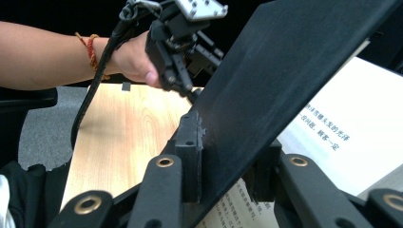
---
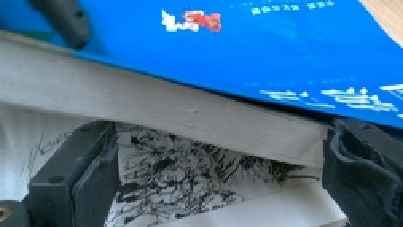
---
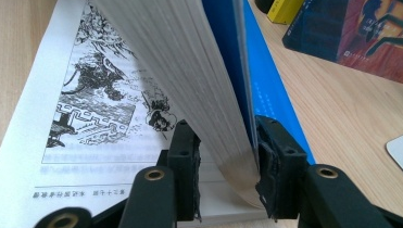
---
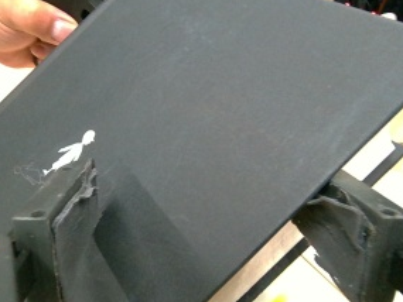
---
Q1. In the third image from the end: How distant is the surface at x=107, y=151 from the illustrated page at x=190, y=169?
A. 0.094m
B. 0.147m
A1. A

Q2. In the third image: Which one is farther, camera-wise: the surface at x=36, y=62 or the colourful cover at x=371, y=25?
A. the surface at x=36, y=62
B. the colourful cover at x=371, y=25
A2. B

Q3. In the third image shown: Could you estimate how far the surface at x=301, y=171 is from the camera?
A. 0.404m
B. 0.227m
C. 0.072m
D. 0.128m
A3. C

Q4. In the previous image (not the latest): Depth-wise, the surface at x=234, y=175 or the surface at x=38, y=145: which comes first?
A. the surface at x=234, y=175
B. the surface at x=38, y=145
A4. A

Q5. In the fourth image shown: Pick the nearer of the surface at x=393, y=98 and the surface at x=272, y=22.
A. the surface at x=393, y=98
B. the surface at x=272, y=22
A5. A

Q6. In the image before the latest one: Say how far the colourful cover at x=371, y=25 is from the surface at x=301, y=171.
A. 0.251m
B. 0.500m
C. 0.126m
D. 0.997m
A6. A

